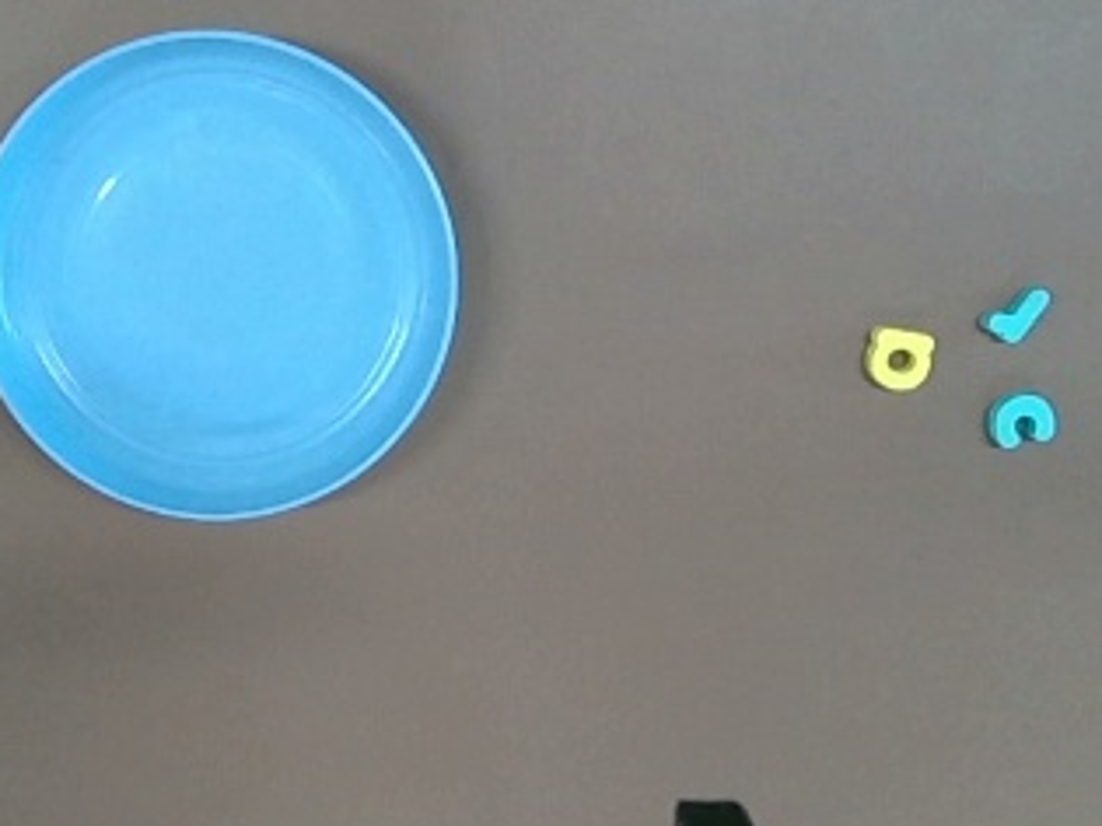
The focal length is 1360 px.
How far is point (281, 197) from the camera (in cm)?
55.6
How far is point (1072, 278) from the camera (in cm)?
56.0
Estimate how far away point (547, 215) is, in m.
0.560
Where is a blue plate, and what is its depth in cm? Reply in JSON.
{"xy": [211, 250], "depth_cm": 56.0}
